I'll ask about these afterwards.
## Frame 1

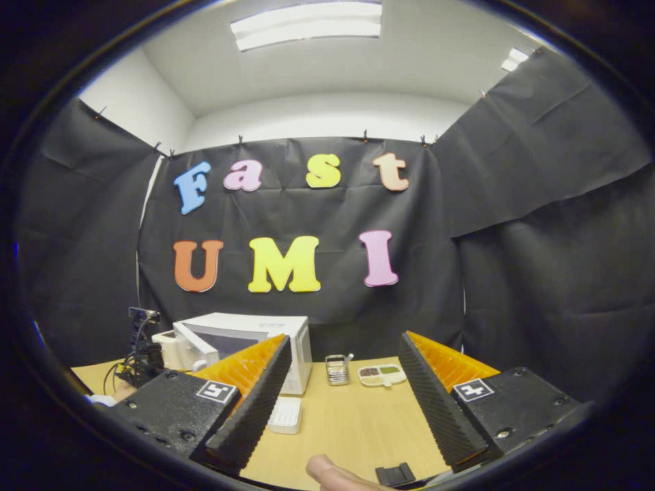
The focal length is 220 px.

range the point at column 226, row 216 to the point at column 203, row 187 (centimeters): 26
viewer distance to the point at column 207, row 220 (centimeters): 106
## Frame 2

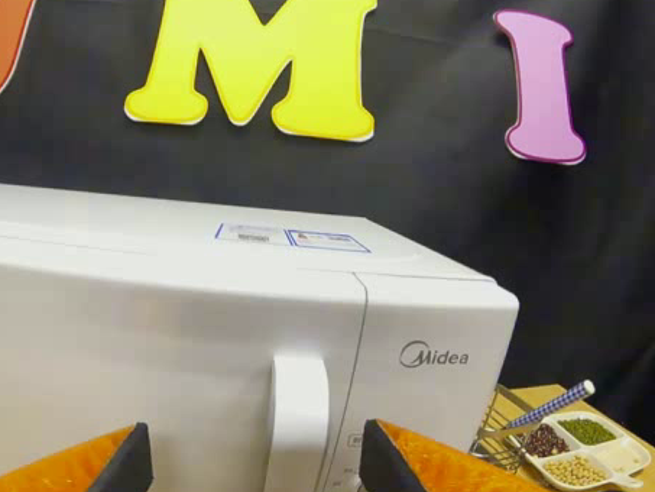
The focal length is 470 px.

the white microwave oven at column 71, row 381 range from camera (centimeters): 16
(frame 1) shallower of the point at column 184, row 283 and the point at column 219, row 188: point at column 184, row 283
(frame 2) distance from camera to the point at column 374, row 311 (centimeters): 17
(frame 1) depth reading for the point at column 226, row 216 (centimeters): 109
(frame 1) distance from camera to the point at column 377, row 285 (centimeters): 100
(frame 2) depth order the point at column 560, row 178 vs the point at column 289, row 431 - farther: point at column 560, row 178
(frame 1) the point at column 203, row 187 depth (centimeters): 108
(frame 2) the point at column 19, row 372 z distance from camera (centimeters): 15
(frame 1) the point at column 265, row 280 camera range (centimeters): 103
